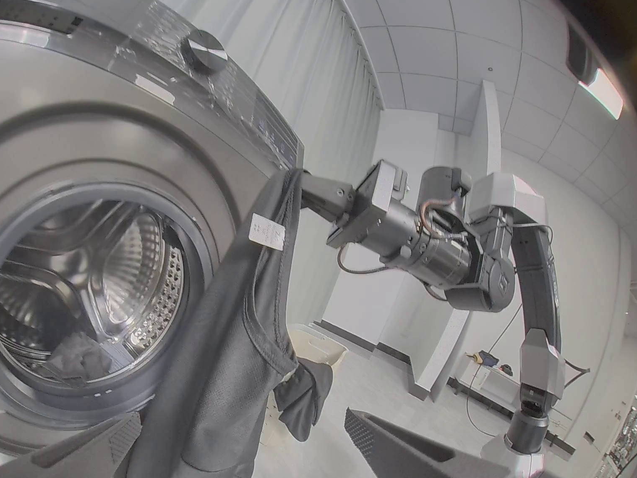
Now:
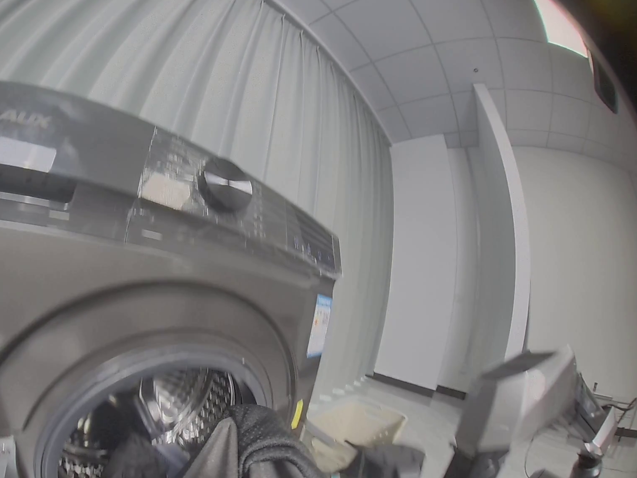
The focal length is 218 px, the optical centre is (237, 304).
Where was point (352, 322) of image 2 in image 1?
[308, 265]
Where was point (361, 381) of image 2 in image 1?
[308, 325]
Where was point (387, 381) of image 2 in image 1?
[333, 330]
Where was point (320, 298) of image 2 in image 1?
hidden
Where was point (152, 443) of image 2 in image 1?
[98, 344]
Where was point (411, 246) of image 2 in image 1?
hidden
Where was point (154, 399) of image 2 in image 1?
[103, 296]
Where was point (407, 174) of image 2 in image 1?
[391, 140]
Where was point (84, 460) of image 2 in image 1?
[27, 359]
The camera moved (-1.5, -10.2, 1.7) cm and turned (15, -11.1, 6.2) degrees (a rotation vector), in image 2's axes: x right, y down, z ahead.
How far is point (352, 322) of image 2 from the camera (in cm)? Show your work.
In image 1: (308, 265)
Lens distortion: too large to triangulate
Depth ≈ 158.0 cm
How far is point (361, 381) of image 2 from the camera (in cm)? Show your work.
In image 1: (308, 325)
Lens distortion: too large to triangulate
Depth ≈ 193.7 cm
